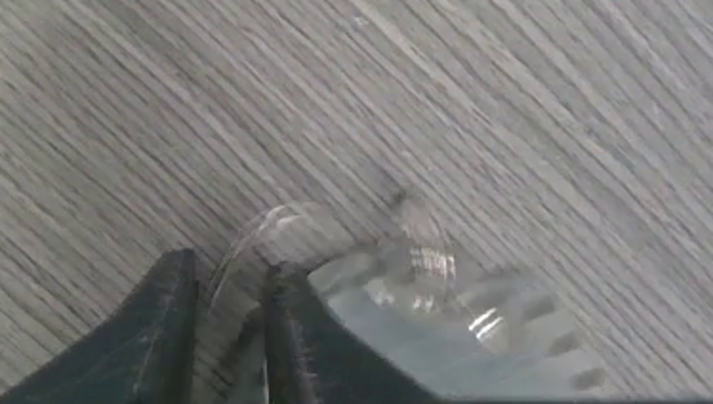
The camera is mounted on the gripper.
The distance between the lens and the spot at [164, 252] is 151mm.
In camera coordinates, the spot at [162, 397] has a depth of 91mm.
The distance from the camera to the spot at [182, 170] is 151mm.
In the depth comparison of the spot at [586, 383] and the spot at [231, 374], the closer one is the spot at [231, 374].
In camera coordinates, the spot at [452, 149] has a depth of 169mm.
The vector from the spot at [586, 383] to the spot at [366, 79] has a length of 80mm.
Looking through the camera, the spot at [366, 79] is about 162mm away.
